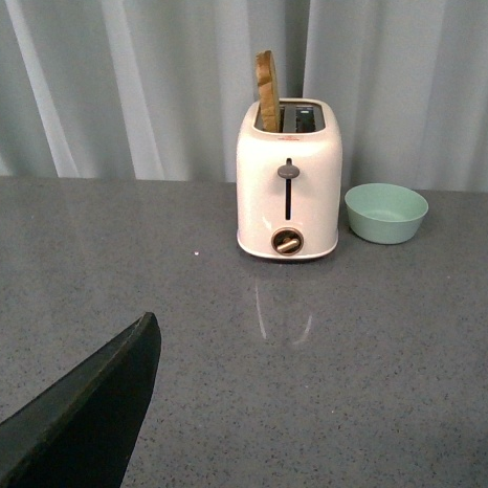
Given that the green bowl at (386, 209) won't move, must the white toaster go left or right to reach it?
right
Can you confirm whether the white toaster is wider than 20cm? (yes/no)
no
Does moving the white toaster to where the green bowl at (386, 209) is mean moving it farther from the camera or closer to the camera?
farther
